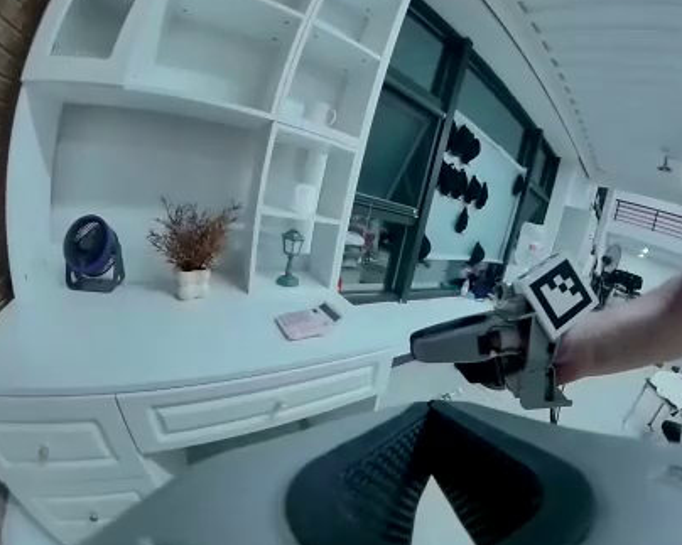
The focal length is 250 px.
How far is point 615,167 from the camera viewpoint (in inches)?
95.21

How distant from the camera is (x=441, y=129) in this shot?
64.52 inches

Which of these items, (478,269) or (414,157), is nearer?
(414,157)

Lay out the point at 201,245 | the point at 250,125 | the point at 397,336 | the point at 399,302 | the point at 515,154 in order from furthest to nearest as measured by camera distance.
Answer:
1. the point at 515,154
2. the point at 399,302
3. the point at 397,336
4. the point at 250,125
5. the point at 201,245

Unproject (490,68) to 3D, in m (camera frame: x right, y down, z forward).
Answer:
(1.209, -1.915, 1.695)

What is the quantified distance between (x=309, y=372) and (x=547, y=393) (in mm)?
455

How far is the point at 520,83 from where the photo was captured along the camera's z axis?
172.1 centimetres

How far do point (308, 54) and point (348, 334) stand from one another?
972 millimetres

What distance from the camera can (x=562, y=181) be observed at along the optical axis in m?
2.723

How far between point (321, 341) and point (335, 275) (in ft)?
1.181

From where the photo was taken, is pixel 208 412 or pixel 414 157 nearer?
pixel 208 412

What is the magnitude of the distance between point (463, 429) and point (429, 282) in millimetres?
2349

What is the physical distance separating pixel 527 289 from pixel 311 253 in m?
0.960

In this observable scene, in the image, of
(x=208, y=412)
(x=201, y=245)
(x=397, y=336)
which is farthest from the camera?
(x=397, y=336)

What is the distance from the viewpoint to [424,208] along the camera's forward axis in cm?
179.7

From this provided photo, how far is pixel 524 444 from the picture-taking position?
2.08 inches

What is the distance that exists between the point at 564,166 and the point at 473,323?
4.312 metres

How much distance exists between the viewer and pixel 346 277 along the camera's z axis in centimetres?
186.8

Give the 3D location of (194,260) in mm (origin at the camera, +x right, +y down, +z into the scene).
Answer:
(-389, -32, 677)

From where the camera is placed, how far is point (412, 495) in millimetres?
80

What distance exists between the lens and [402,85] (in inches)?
54.98

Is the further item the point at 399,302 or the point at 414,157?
the point at 399,302

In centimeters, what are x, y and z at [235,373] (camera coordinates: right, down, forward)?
(-20.4, 18.4, 46.8)
